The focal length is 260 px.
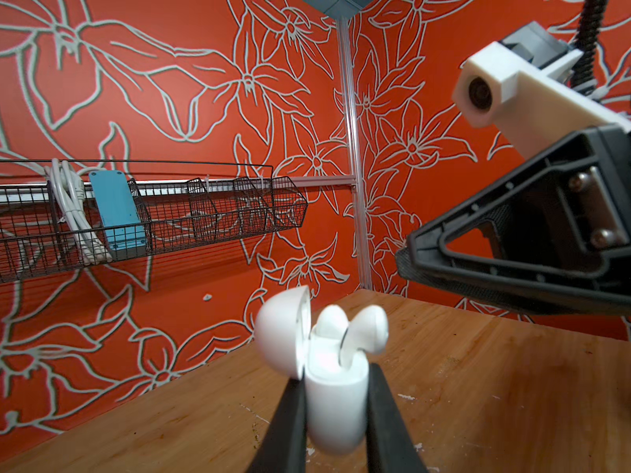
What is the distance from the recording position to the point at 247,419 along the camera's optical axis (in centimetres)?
45.7

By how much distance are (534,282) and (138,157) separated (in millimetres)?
682

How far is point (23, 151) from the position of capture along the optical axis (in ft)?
1.569

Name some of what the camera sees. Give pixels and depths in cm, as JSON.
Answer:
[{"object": "lid", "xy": [280, 331], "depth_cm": 8.3}]

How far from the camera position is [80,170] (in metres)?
0.508

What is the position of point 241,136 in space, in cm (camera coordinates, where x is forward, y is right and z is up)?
(72.2, -19.4, 25.4)

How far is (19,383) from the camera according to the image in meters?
0.495

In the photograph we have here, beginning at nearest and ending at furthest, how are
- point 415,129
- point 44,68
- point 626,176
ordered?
point 626,176
point 44,68
point 415,129

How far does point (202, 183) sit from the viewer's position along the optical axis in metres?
0.625

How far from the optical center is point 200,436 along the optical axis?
0.442 m

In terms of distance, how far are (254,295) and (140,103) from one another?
1.630ft

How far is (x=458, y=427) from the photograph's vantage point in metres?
0.373

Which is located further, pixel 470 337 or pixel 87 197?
pixel 470 337

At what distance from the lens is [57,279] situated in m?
0.518

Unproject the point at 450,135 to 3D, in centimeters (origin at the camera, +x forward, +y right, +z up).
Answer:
(73.4, 39.4, 27.5)

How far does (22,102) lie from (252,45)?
0.497m

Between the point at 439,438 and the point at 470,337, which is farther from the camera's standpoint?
the point at 470,337

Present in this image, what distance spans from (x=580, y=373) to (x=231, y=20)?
1036mm
